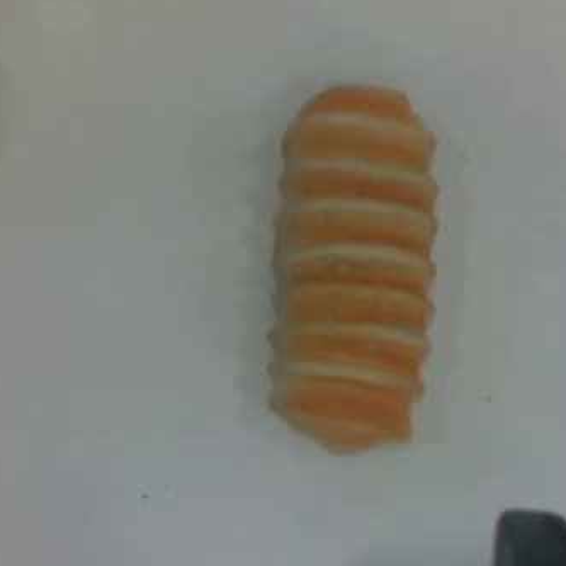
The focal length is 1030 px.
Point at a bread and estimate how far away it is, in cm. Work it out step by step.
Location: (357, 226)
Endpoints: (347, 450), (362, 88)
Span in pixels = sqrt((362 - 347)^2 + (450 - 88)^2) = 362 px
Actual span: about 14.7 cm
Distance = focal length * actual span / span in pixels = 1030 * 14.7 / 362 = 41.8 cm
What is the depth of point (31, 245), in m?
0.438
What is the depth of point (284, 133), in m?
0.426
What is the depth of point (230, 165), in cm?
44.8
